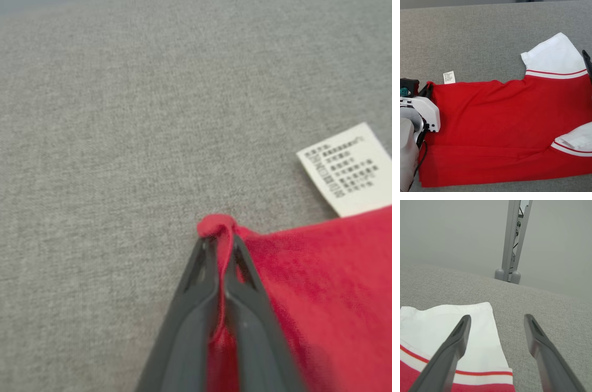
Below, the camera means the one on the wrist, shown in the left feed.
**Measure pixel column 319, row 214 to the label at column 358, row 168, straight line. Use centimeters. Number only.**
2.1

**Along the viewing direction, how far away is the label at column 358, row 168? Use centimeters. Number only.**
10.2

**i need the depth for pixel column 51, row 29
Use centimeters. Number only.**
18.9

**Depth-wise, pixel column 88, row 146 or pixel column 386, row 297: which comes first?**
pixel column 386, row 297

**What is the depth value of pixel column 319, row 214? Use centimeters. Number only.**
10.0

**From where this photo was taken, how far away is pixel column 142, row 83? Use centimeters. Number only.**
14.7

**Tell me the distance from the viewpoint to pixel column 105, row 89. Use centimeters. Number only.**
14.7

**For this image, determine the depth of pixel column 62, row 60. Use centimeters. Number only.**
16.6

